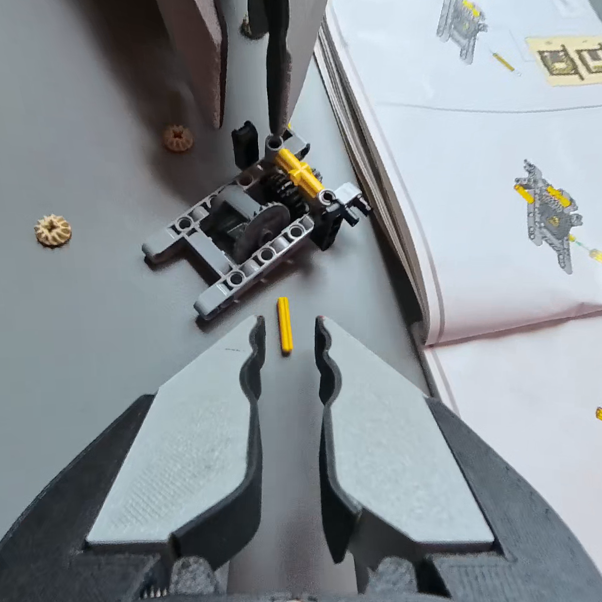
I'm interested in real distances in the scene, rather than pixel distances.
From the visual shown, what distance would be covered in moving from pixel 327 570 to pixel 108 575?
0.103 metres

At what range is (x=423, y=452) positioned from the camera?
7.7 cm

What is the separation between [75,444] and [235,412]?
0.083 meters

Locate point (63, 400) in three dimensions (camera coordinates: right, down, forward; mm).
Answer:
(-87, 37, 136)

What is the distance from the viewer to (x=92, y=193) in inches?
6.75

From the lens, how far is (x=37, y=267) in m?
0.154

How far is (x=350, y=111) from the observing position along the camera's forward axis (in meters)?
0.211

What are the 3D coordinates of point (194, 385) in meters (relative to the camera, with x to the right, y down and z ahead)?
(-0.027, 0.022, 0.096)

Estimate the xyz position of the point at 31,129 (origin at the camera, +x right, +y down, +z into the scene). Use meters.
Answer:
(-0.116, -0.071, 0.177)

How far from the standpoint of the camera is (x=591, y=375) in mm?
180

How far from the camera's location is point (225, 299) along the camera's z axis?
0.155 meters

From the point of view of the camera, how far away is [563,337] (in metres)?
0.185

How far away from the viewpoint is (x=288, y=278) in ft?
0.571

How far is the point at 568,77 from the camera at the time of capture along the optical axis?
0.845 ft
